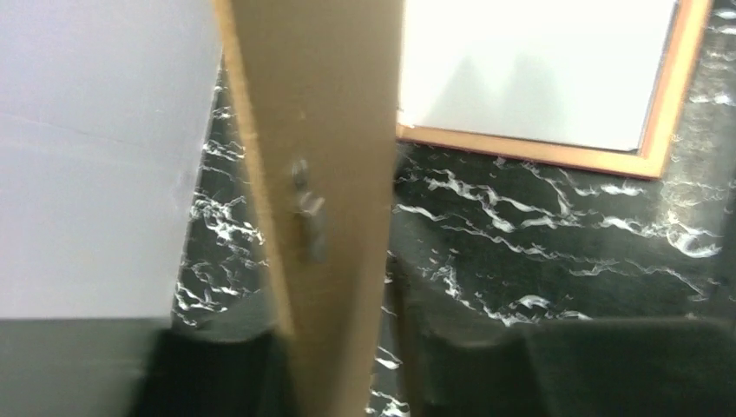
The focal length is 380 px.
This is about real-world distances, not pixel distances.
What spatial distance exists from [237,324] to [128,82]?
0.605 meters

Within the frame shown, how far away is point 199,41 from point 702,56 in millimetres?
667

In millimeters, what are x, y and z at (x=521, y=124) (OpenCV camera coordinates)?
(178, -97, 415)

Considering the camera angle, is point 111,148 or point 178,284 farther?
point 178,284

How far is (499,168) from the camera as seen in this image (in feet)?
1.402

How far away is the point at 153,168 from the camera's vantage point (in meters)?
0.602

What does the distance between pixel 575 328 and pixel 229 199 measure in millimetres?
639

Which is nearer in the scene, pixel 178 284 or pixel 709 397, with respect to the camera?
pixel 709 397

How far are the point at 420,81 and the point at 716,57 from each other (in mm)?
288

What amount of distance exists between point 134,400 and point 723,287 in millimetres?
459

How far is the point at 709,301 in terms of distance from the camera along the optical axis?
33.6 cm

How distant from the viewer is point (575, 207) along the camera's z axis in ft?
1.277

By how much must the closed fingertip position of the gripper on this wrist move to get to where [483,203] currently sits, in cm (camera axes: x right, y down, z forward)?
(14.3, -2.7, 28.4)

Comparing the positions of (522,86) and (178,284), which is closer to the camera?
(522,86)

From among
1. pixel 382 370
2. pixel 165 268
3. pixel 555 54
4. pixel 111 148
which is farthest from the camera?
pixel 165 268

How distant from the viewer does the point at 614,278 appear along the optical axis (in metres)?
0.369

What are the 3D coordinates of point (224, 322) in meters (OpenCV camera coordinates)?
(-0.029, 0.023, 0.078)

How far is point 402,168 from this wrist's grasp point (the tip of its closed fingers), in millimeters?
346

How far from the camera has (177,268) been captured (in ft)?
2.207

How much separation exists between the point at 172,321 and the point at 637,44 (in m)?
0.780

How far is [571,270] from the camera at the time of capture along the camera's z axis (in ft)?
1.272

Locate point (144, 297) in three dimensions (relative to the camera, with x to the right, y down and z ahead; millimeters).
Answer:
(-367, 145, 630)

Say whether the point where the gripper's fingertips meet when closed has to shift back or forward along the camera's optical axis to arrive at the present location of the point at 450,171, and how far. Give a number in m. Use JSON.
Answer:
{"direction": "forward", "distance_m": 0.305}

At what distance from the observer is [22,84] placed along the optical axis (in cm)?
44.7

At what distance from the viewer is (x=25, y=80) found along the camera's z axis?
449mm

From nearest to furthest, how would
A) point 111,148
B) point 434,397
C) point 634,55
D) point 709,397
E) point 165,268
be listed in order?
point 709,397 < point 434,397 < point 634,55 < point 111,148 < point 165,268

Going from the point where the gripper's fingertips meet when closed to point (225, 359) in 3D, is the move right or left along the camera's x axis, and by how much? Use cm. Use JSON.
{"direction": "left", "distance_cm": 1.6}
